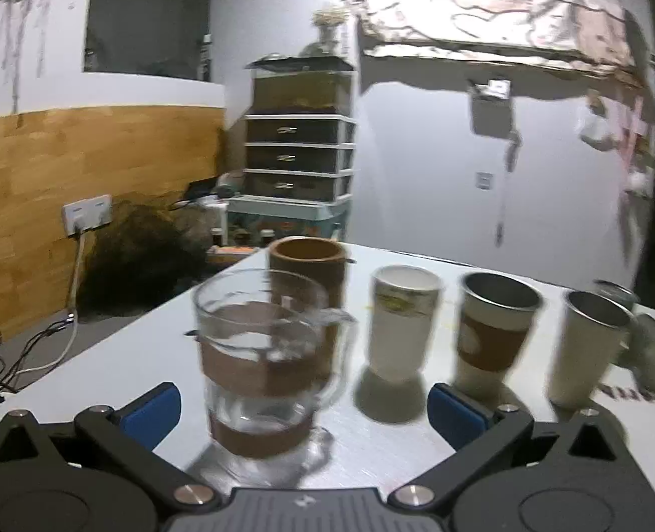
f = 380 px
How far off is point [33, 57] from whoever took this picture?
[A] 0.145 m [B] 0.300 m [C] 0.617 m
C
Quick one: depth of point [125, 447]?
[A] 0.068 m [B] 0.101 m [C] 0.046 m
A
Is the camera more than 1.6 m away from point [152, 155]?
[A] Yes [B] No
B
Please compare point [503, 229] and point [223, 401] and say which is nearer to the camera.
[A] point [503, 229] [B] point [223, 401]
B
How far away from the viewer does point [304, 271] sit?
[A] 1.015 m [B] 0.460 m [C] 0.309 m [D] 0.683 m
C
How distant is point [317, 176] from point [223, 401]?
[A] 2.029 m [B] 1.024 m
B
